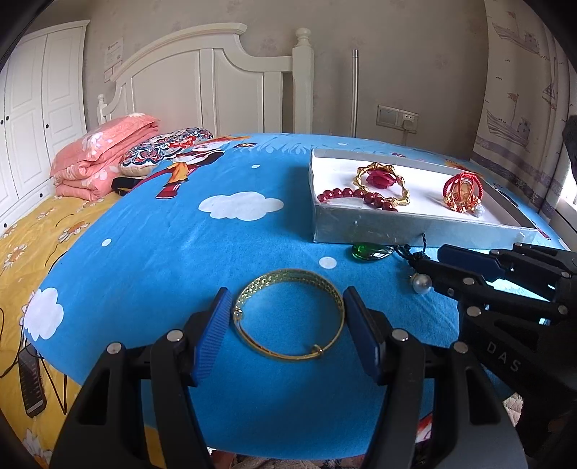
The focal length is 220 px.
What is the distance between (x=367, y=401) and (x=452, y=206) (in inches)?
9.64

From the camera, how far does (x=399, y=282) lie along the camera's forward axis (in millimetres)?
137

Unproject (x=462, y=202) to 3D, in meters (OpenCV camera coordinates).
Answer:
(0.219, -0.044, 0.214)

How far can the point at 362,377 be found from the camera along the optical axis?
8.8cm

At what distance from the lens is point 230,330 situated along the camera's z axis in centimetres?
11.2

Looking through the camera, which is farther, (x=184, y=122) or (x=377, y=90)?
(x=184, y=122)

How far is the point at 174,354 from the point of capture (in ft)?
0.202

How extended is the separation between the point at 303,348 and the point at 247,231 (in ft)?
0.366

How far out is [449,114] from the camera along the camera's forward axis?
622 millimetres

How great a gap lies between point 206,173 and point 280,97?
2.156ft

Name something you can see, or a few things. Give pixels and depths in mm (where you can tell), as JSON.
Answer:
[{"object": "black remote", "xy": [32, 385]}, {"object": "pearl earring", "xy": [422, 283], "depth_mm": 124}, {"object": "gold bangle", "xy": [288, 318]}]

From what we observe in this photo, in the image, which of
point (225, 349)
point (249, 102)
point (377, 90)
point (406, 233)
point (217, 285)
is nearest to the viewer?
point (225, 349)

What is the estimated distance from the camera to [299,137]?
0.477 meters

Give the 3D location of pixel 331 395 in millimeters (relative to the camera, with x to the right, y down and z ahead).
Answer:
(20, 73, 82)

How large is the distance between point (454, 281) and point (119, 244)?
26.7 centimetres

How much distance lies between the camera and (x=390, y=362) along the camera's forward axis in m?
0.064

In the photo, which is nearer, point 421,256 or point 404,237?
point 421,256

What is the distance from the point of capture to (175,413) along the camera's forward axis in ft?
0.127
